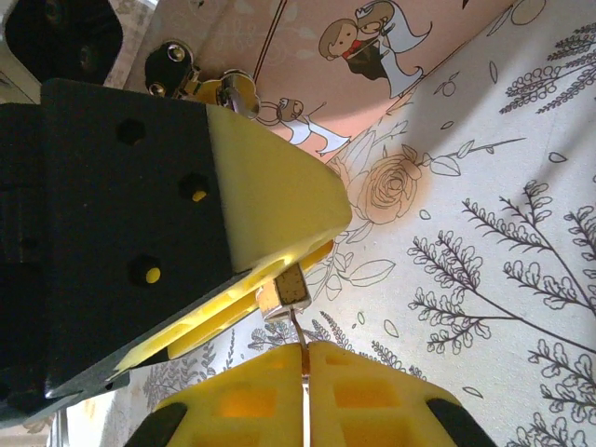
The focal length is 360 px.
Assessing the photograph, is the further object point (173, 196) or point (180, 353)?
point (180, 353)

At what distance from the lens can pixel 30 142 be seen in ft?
0.24

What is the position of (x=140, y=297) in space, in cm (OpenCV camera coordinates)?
(-2.8, 1.3, 6.2)

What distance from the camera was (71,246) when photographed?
2.49 inches

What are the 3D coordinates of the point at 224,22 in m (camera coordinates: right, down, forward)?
(-0.021, -0.056, 0.101)

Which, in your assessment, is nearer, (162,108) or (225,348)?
(162,108)

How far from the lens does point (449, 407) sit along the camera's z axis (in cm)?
6.1

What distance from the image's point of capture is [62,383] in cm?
5.8

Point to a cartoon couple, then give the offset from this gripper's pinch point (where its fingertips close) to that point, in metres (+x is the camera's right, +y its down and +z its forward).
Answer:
(372, 42), offset (0.022, -0.094, 0.024)

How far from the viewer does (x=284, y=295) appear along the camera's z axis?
0.281 ft

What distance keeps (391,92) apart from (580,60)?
0.06 m

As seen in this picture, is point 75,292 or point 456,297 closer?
point 75,292

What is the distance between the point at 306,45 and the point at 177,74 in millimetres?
41

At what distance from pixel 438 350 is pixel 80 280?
0.09m

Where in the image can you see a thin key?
(301, 337)

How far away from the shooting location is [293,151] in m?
0.08

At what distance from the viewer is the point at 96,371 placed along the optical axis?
63 mm

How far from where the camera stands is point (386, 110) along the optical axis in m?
0.14

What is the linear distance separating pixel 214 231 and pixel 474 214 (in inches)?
2.86
